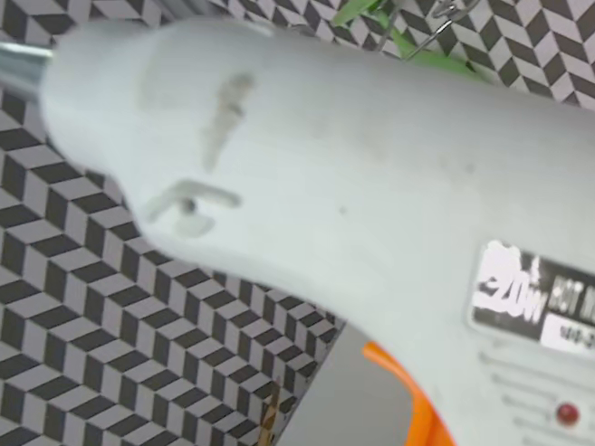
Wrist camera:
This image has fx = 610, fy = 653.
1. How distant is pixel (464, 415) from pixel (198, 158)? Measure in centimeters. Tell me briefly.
Straight-line distance, pixel (198, 158) to pixel (464, 415): 3.9 centimeters.
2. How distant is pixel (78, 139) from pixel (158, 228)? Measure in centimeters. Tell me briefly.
Straight-line distance, pixel (158, 228) to pixel (78, 139): 1.3 centimeters.
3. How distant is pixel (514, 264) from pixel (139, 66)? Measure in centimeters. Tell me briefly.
Straight-line distance, pixel (139, 66) to pixel (514, 264): 4.5 centimeters.
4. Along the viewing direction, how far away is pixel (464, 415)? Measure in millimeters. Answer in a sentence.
Seen from the camera, pixel (464, 415) lies at a depth of 67 millimeters.
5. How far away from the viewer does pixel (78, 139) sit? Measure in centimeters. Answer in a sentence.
Pixel (78, 139) appears at a camera distance of 8.1 centimeters.
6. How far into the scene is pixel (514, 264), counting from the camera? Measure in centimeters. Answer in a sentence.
Measured from the camera, pixel (514, 264) is 6.0 centimeters away.
